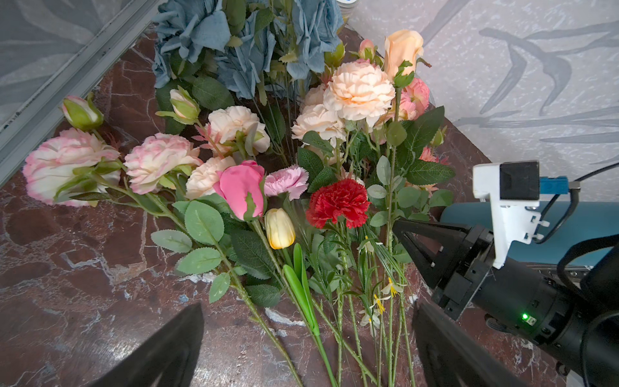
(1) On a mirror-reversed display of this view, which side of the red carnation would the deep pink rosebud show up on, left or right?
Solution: Right.
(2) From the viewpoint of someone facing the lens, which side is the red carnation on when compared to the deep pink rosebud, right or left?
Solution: Left.
